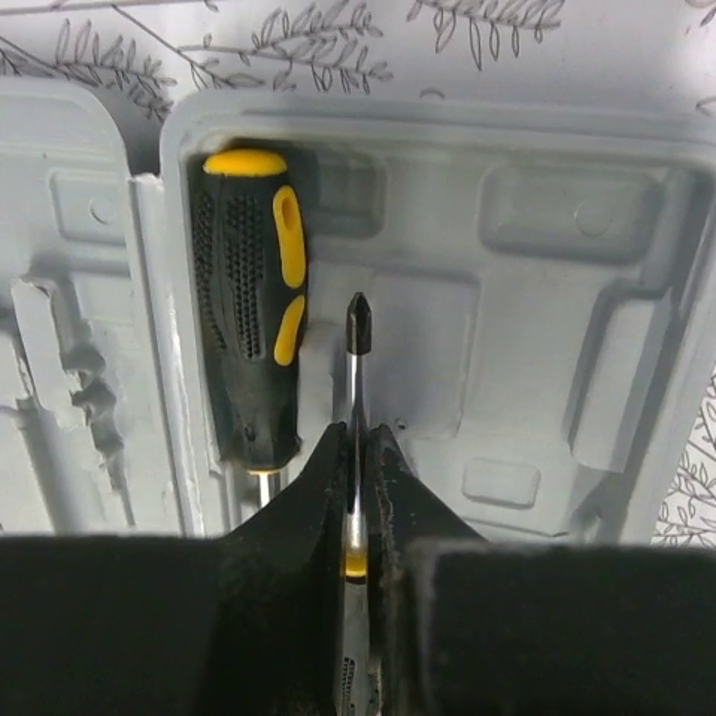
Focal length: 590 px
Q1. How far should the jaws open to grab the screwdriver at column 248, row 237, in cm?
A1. 2.5 centimeters

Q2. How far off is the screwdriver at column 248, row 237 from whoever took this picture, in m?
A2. 0.125 meters

